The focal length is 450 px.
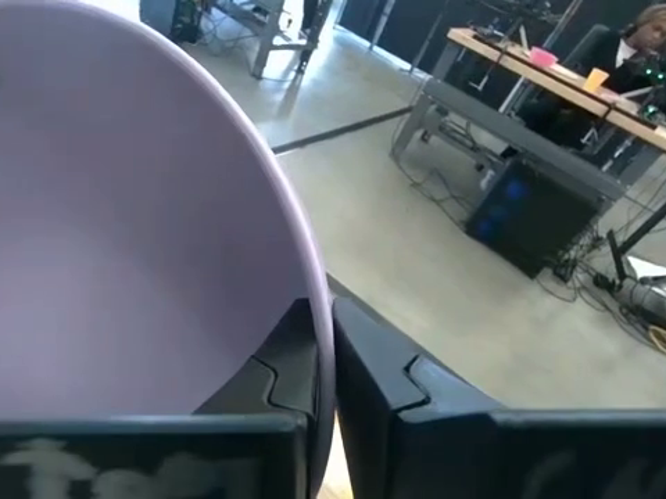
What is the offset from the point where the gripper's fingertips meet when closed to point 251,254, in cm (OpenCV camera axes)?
(-2.0, -1.7, 0.5)

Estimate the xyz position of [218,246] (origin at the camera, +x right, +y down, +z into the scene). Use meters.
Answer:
(-0.031, -0.001, 0.120)

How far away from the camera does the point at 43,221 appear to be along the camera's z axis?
0.424 feet

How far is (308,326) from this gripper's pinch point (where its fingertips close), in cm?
2.1

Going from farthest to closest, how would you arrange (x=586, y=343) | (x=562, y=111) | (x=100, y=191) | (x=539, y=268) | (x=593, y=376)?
(x=562, y=111) → (x=539, y=268) → (x=586, y=343) → (x=593, y=376) → (x=100, y=191)

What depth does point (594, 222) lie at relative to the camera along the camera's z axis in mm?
2395

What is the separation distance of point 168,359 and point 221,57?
11.488ft

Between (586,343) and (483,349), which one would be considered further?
(586,343)

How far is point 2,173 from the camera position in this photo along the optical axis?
0.121 m

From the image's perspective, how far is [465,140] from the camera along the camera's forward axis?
309.1 centimetres

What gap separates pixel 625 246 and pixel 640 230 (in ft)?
0.385

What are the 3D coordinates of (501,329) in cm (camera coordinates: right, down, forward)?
(74.8, 35.7, 211.5)

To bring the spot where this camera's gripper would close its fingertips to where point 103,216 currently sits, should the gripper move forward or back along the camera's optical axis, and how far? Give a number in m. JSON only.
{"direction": "forward", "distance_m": 0.019}

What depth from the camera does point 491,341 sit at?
2.017 meters

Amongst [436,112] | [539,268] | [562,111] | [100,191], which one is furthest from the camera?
[436,112]

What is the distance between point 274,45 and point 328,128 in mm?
726

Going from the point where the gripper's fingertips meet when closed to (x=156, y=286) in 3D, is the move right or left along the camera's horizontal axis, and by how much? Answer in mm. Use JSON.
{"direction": "left", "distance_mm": 53}

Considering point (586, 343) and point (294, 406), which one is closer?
point (294, 406)

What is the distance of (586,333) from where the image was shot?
7.757ft

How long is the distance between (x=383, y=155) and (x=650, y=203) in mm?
1793

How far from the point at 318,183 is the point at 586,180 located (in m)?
1.386

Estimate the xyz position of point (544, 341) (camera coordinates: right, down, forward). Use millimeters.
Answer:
(961, 422, 2176)

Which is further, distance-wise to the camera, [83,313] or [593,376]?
[593,376]

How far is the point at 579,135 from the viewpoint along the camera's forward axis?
8.919 ft

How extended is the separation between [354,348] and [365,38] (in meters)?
5.368

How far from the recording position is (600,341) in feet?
7.740

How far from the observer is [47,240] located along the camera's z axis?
13.1 cm
